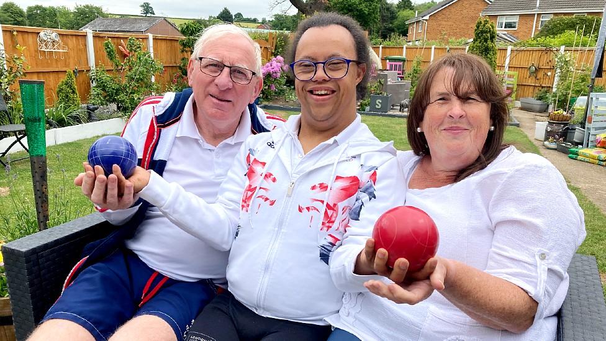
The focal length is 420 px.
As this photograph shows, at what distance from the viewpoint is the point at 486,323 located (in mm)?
1412

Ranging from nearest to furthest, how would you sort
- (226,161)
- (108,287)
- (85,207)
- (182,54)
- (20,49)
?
(108,287) → (226,161) → (85,207) → (20,49) → (182,54)

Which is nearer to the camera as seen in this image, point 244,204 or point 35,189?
point 244,204

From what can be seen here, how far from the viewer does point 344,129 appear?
186 centimetres

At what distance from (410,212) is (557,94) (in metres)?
14.1

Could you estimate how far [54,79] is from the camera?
9805mm

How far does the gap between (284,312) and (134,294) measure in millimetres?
747

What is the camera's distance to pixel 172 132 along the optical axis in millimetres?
2129

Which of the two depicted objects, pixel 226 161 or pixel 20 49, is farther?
pixel 20 49

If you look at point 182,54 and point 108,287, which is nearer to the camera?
point 108,287

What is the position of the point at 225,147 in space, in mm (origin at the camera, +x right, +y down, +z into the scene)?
(-395, -117, 2172)

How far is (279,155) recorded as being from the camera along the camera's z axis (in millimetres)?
1861

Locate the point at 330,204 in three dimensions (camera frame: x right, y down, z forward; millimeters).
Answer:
(109, 134, 1671)

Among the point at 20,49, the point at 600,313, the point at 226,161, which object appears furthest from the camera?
the point at 20,49

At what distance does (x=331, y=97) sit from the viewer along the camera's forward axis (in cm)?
183

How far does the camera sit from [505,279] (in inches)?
53.2

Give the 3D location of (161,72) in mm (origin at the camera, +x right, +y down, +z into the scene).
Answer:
(-3742, -2571, 11203)

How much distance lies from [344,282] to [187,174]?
1.01m

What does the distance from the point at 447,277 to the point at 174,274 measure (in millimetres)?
1267

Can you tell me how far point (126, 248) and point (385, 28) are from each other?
54.8 m

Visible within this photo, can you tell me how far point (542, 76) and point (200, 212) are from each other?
1882 centimetres

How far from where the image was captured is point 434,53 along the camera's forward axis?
19.5m

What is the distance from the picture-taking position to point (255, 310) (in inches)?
67.2
